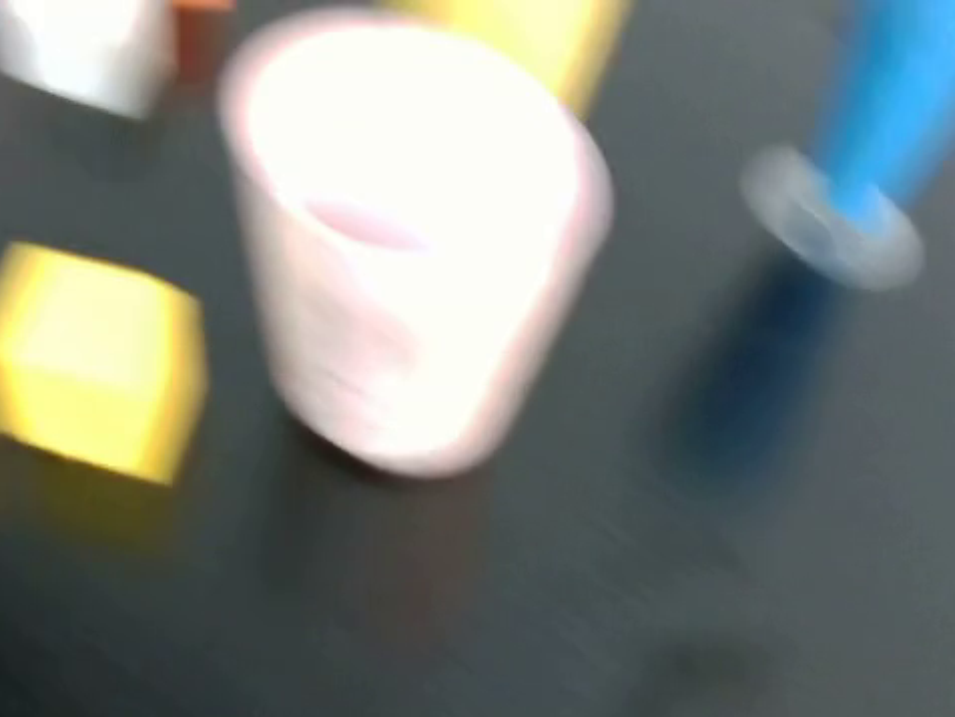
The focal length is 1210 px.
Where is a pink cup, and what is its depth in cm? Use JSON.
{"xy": [384, 292], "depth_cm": 27.2}
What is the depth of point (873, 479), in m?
0.381
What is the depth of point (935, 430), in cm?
39.8
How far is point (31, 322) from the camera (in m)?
0.299
